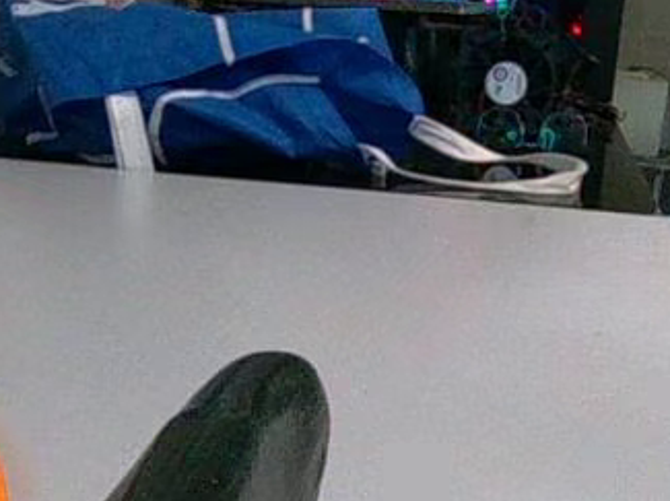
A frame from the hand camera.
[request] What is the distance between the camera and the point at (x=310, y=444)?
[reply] around 95 millimetres
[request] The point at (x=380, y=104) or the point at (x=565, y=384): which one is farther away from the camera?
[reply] the point at (x=380, y=104)
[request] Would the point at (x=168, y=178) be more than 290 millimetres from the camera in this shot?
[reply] yes
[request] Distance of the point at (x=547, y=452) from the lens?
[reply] around 276 millimetres
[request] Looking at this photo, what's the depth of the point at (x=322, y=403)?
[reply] around 104 millimetres
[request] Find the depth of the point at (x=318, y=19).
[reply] around 751 millimetres
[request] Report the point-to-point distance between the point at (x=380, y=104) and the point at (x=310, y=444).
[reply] around 651 millimetres
